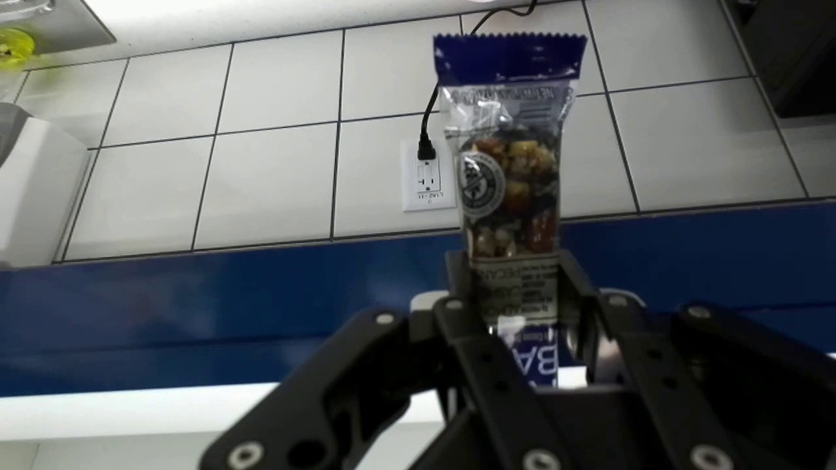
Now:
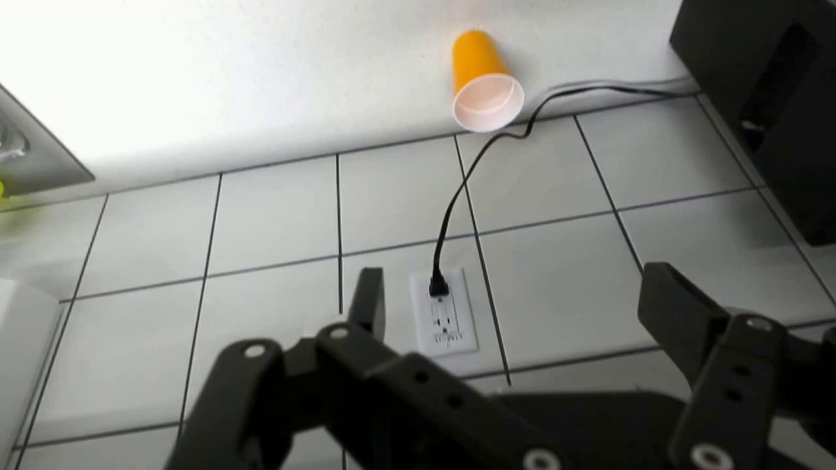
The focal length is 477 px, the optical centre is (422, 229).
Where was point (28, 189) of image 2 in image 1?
[56, 48]
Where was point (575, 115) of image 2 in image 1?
[583, 1]
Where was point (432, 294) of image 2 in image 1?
[420, 157]
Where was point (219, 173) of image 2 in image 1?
[232, 43]
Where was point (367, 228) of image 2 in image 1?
[366, 99]
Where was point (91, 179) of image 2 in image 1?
[113, 41]
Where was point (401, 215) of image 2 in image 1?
[399, 88]
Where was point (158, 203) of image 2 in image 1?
[175, 68]
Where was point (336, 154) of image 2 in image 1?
[342, 29]
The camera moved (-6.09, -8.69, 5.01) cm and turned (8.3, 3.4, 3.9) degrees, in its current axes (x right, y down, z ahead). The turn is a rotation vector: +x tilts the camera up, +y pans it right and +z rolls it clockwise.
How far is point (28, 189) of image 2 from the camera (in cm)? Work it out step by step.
In image 1: (56, 48)
Lens distortion: small
Without the rotation = (56, 48) rotated by (-8.3, -3.4, -3.9) degrees = (16, 143)
Disparity in y = 143 - 189 = -46 px
Pixels from centre = 143 - 229 = -86 px
Depth = (focal length * move down - pixels from centre * move ahead) / disparity = (477 * (-8.69) - (-86) * 5.01) / (-46) = (-4145.13 - (-430.86)) / (-46) = -3714.27 / (-46) = 80.7 cm
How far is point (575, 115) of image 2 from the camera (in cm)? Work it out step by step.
In image 1: (583, 1)
Lens distortion: small
Without the rotation = (583, 1) rotated by (-8.3, -3.4, -3.9) degrees = (532, 75)
Disparity in x = 532 - 575 = -43 px
Pixels from centre = 532 - 422 = 110 px
Depth = (focal length * move right - pixels from centre * move ahead) / disparity = (477 * (-6.09) - 110 * 5.01) / (-43) = (-2904.93 - 551.1) / (-43) = -3456.03 / (-43) = 80.4 cm
